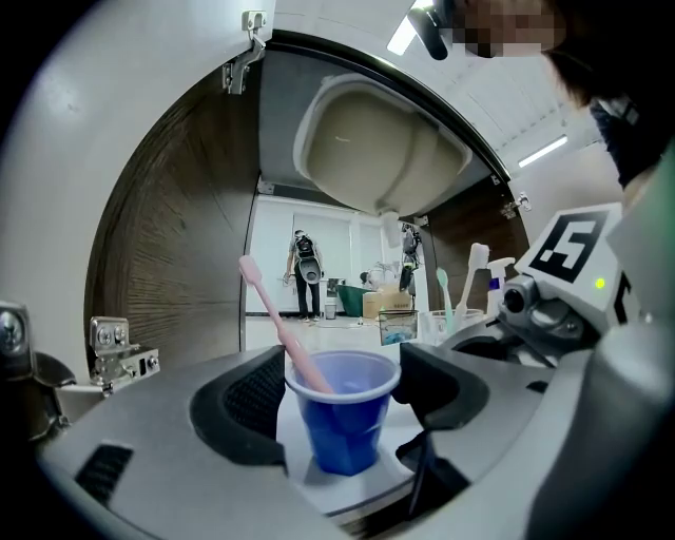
How far from point (459,339) is point (403,307)? Report lengths in cm. -> 294.5
Say the depth of point (312,263). Report lengths in cm. -> 251.2
Would you say point (447,172) lies more than 20 cm from where the camera is? -> Yes
